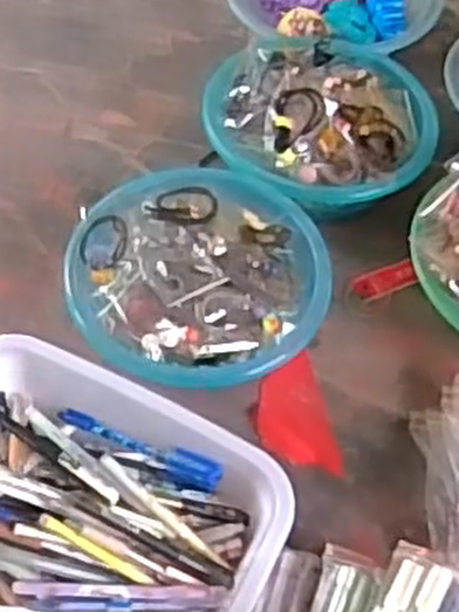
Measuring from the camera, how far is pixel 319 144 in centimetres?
87.2

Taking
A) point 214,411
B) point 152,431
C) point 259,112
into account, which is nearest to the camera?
point 152,431

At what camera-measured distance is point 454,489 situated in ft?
2.449

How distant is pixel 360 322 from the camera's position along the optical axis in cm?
87.1

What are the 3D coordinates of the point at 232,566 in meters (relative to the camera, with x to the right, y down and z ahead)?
(0.001, 0.199, 0.703)

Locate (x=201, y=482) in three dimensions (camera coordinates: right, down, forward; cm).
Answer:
(-2.2, 13.7, 70.9)

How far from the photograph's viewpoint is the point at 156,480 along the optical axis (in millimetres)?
715

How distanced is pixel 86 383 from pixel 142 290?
0.092m

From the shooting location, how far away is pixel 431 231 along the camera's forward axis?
83.5 centimetres

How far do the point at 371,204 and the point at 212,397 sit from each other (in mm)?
261

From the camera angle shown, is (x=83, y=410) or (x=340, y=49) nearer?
(x=83, y=410)

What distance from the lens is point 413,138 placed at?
3.013 feet

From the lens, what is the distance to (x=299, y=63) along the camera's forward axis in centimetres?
93.8

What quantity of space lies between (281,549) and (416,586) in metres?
0.096

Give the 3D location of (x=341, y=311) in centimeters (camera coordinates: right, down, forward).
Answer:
(10.5, 0.5, 87.8)

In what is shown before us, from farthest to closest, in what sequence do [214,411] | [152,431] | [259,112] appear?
1. [259,112]
2. [214,411]
3. [152,431]

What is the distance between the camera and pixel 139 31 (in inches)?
42.51

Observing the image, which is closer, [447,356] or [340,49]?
[447,356]

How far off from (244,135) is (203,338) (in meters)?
0.246

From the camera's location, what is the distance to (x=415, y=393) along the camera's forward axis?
31.99 inches

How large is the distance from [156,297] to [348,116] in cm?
28.9

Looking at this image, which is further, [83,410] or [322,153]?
[322,153]

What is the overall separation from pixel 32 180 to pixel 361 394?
1.311 feet
